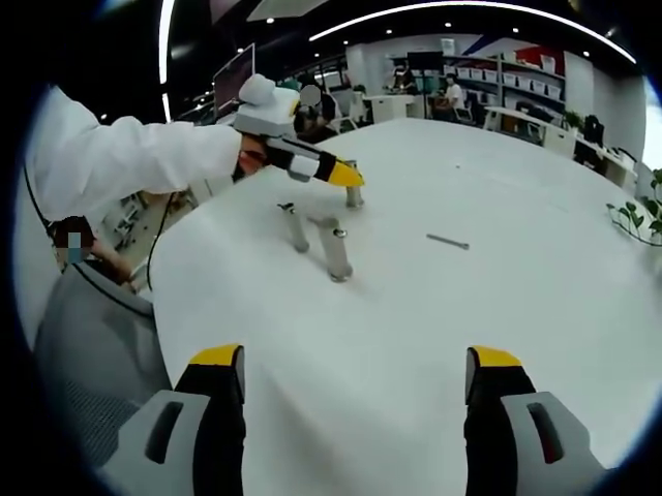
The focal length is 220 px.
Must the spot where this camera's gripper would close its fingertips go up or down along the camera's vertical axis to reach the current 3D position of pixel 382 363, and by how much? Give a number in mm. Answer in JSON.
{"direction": "down", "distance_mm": 24}

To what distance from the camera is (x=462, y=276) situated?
0.653 ft

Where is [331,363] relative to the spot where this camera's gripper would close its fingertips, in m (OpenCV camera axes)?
(-0.015, 0.026, 0.033)

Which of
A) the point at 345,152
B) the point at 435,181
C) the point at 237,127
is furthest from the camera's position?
the point at 345,152

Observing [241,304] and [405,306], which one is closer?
[405,306]

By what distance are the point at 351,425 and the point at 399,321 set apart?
0.312 feet

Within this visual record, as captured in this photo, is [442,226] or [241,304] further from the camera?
[442,226]

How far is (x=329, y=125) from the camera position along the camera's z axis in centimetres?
216.7

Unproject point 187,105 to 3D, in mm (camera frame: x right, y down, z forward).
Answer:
(-3635, -3392, 3191)

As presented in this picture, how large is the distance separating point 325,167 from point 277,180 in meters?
0.272

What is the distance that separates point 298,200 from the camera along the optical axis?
37.3cm

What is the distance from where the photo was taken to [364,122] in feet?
10.357

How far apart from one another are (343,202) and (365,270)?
15.3cm

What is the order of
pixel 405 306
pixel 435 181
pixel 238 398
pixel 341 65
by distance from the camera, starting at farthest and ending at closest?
pixel 341 65
pixel 435 181
pixel 405 306
pixel 238 398

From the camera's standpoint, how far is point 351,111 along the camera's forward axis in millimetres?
2393

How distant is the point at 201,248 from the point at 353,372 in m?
0.321

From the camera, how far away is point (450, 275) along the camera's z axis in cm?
20.3

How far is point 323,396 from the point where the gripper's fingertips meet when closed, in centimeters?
5.2

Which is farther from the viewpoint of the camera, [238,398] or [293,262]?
[293,262]

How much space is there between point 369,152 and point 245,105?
385 millimetres

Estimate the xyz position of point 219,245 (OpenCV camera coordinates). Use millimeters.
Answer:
(-202, -12, 313)

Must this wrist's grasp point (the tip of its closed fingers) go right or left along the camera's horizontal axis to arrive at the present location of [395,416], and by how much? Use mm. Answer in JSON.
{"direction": "right", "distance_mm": 31}

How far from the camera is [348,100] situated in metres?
2.315

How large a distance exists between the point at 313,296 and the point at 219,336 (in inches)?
4.36

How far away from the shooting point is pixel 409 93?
340.4cm

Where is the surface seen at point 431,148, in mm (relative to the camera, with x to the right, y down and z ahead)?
(231, -279, 506)

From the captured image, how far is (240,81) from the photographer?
0.497 m
